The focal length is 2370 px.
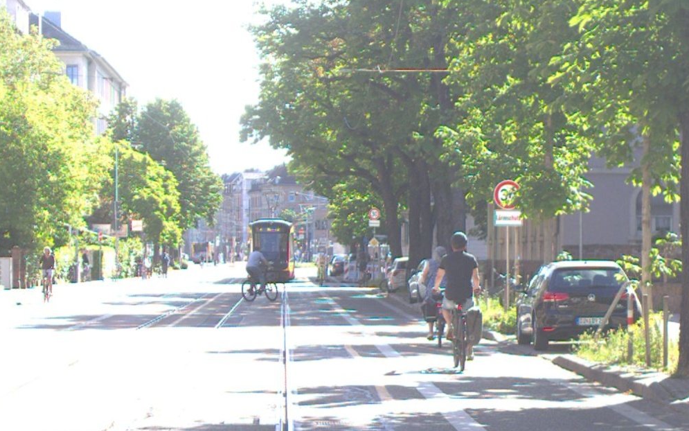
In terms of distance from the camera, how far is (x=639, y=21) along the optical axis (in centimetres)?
2663

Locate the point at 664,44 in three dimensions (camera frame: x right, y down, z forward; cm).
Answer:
(356, -188, 2651)

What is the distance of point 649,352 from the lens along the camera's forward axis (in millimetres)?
31731

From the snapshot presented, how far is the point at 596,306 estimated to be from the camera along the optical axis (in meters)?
38.3

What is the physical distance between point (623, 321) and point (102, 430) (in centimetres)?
1976

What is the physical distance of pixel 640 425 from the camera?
21.0 m

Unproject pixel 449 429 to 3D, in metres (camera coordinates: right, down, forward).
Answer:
(0.89, 1.80, 20.09)

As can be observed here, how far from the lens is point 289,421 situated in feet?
67.1

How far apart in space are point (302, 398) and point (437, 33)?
41.0 m

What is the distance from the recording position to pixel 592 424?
21.1 m

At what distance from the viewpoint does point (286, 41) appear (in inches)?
2802

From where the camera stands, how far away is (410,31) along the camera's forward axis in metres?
65.3

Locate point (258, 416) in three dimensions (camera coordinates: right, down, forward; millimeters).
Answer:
(-778, 1800, 21401)

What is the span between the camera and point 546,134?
4625 centimetres
